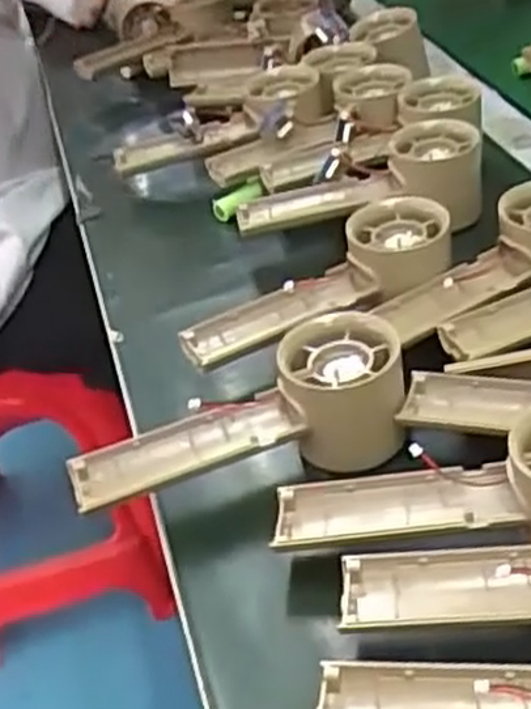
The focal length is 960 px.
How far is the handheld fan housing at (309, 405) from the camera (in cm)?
44.8
